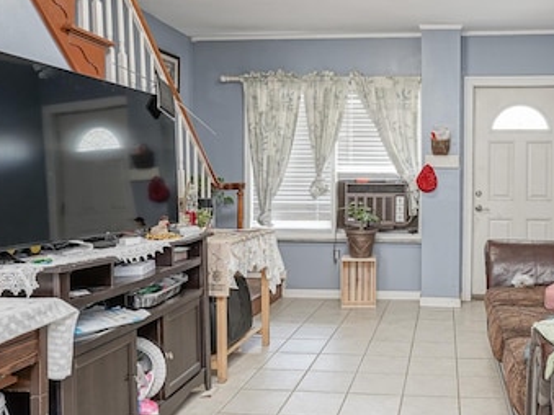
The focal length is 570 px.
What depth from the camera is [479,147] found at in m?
5.30

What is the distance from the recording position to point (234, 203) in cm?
556

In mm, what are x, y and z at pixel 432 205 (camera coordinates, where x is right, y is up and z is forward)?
(1445, 23, 5147)

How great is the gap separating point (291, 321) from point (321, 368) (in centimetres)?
123

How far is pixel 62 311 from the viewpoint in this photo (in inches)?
76.5

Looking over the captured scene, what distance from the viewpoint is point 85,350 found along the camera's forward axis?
7.12ft

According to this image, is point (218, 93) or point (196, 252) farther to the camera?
point (218, 93)

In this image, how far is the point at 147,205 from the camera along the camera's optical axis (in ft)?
9.81

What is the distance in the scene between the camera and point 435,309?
5.07 meters

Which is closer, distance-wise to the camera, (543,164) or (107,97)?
(107,97)

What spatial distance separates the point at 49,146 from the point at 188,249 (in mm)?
1009

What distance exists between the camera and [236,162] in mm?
5824

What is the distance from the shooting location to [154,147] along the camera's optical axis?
3.08 meters

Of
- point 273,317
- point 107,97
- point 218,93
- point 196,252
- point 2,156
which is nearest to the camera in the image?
point 2,156

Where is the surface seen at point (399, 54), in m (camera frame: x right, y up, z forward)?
(1.19, 1.48, 5.39)

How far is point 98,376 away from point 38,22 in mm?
1538

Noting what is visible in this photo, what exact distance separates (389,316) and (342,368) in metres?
1.43

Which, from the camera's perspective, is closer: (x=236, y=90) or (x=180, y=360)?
(x=180, y=360)

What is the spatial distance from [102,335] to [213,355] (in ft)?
4.33

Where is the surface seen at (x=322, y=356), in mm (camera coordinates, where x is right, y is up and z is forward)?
(316, -1005, 3820)

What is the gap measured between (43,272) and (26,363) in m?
0.31

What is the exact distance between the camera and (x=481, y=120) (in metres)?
5.29

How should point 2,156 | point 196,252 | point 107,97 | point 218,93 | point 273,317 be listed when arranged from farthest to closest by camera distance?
point 218,93
point 273,317
point 196,252
point 107,97
point 2,156
